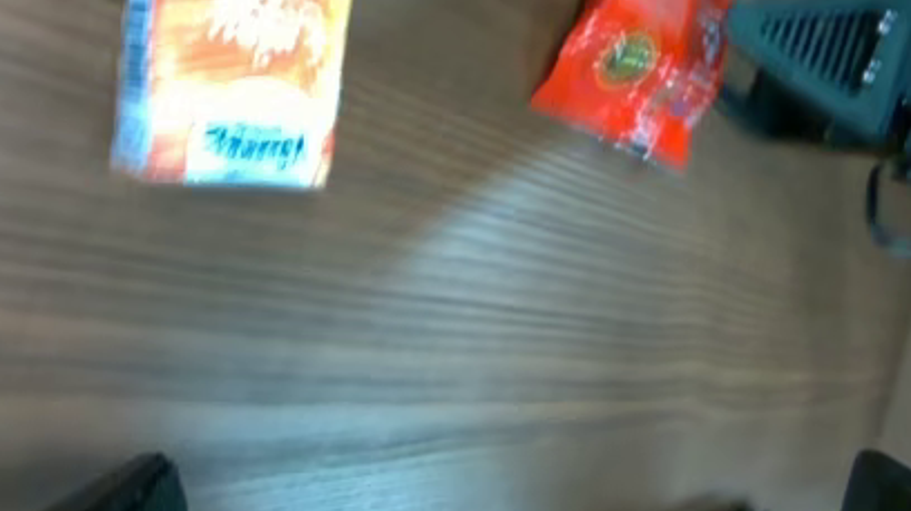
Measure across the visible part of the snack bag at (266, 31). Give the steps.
Actual span ≈ 5.3 cm
Edges: (128, 13), (345, 42)
Apparent span = √((345 - 128)² + (42 - 13)²) = 219 px
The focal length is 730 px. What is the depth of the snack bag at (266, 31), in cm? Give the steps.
Distance from the camera = focal length · actual span / apparent span = 730 · 5.3 / 219 = 17.7 cm
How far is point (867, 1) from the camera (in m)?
0.293
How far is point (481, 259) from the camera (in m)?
0.304
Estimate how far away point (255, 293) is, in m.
0.232
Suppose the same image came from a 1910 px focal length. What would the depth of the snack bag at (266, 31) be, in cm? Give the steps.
Distance from the camera = focal length · actual span / apparent span = 1910 · 5.3 / 219 = 46.2 cm
